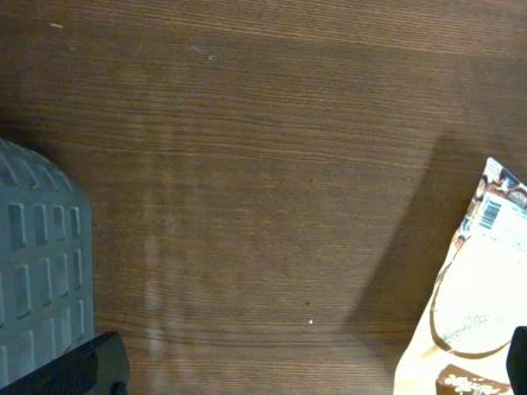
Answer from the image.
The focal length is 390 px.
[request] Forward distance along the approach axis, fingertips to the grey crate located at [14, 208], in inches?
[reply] 4.8 inches.
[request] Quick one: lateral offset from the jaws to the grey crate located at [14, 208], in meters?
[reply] Left by 0.171 meters.
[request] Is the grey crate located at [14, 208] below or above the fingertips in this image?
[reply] Above.
